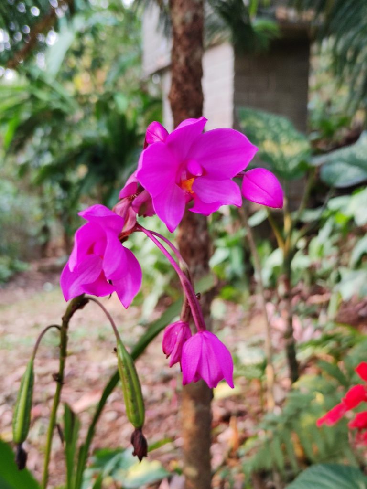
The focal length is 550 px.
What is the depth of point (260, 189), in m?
0.188
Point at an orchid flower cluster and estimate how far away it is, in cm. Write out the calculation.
Pixel: (168, 199)
Edges: (170, 365), (201, 117)
Size in the image = sqrt((201 - 170)**2 + (365 - 117)**2) = 250 px
Real size ~ 8.7 cm
Distance from the camera = focal length * real size / size in the image = 550 * 8.7 / 250 = 19.1 cm
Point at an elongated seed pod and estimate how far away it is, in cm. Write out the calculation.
Pixel: (130, 387)
Edges: (120, 340), (139, 428)
Size in the image = sqrt((139 - 120)**2 + (428 - 340)**2) = 90 px
Real size ~ 3.4 cm
Distance from the camera = focal length * real size / size in the image = 550 * 3.4 / 90 = 20.8 cm
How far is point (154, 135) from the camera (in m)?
0.187
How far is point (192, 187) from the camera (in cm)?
19.6
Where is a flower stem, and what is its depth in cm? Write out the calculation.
Pixel: (182, 280)
Edges: (139, 224), (206, 328)
Size in the image = sqrt((206 - 139)**2 + (328 - 224)**2) = 124 px
Real size ~ 4.2 cm
Distance from the camera = focal length * real size / size in the image = 550 * 4.2 / 124 = 18.6 cm
